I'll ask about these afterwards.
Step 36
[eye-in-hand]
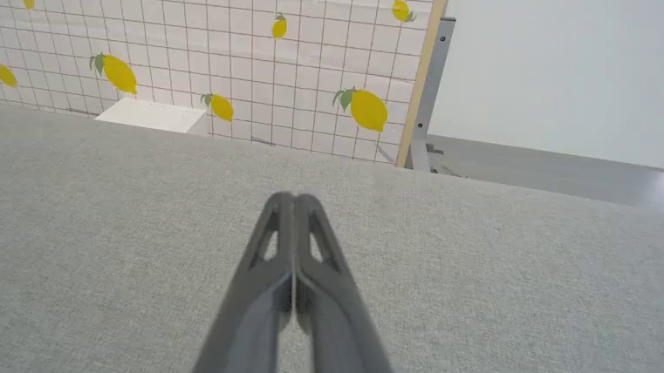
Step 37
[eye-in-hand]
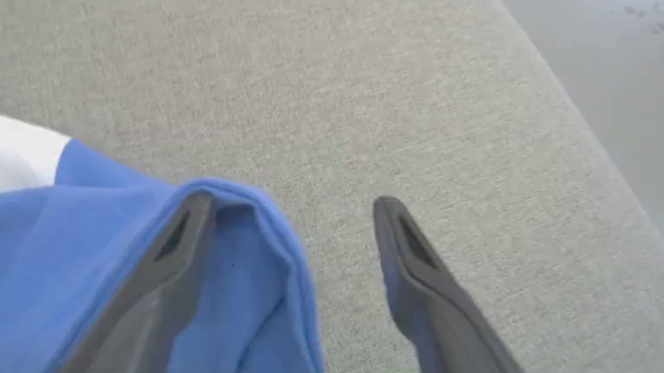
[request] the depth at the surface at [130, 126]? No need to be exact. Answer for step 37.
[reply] 20 cm
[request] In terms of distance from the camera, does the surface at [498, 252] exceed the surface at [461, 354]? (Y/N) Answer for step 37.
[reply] Y
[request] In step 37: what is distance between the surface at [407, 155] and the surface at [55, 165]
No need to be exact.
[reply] 16 cm
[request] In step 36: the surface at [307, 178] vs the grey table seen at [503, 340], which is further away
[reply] the surface at [307, 178]
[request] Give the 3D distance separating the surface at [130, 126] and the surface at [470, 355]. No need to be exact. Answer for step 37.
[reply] 18 cm
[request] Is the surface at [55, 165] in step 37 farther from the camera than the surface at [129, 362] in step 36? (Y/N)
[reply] N
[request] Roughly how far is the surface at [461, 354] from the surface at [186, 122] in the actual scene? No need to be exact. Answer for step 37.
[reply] 17 cm
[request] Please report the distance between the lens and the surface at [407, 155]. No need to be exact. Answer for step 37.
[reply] 23 cm
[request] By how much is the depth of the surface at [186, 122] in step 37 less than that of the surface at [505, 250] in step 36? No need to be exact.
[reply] 15 cm
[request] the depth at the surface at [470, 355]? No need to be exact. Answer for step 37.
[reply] 7 cm
